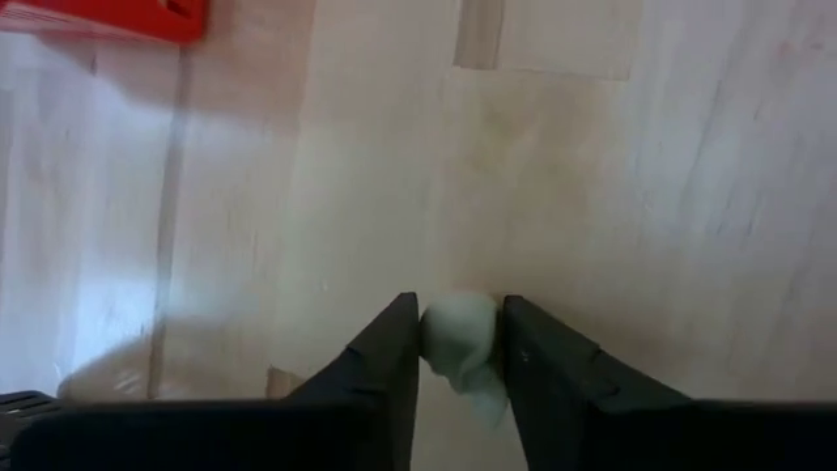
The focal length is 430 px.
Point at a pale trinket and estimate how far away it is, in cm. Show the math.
Pixel: (461, 339)
Edge pixels: (428, 363), (495, 358)
Size in pixels = sqrt((495 - 428)**2 + (363 - 358)**2) = 67 px
True size ~ 1.7 cm
Depth = focal length * true size / size in pixels = 430 * 1.7 / 67 = 10.9 cm
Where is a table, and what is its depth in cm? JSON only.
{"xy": [654, 196], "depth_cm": 9.8}
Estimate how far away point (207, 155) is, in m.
0.136
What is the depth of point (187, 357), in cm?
14.4
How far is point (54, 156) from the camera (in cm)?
15.8
